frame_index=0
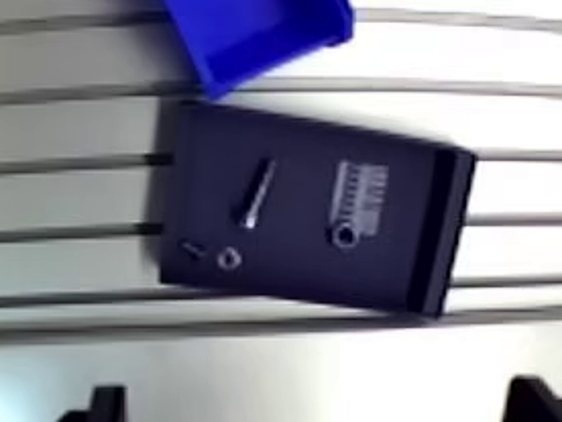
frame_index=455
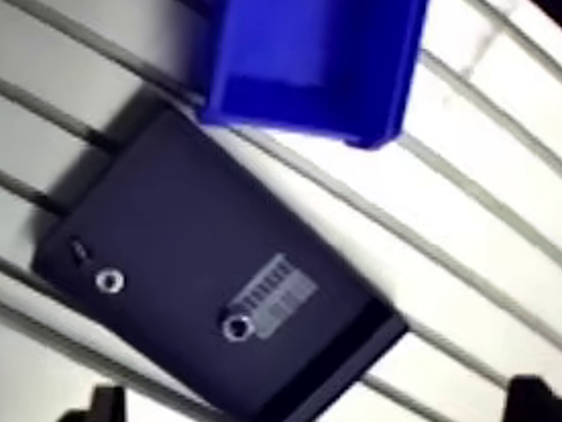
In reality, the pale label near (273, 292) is 44 millimetres wide.
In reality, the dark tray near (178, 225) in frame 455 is 129 millimetres wide.
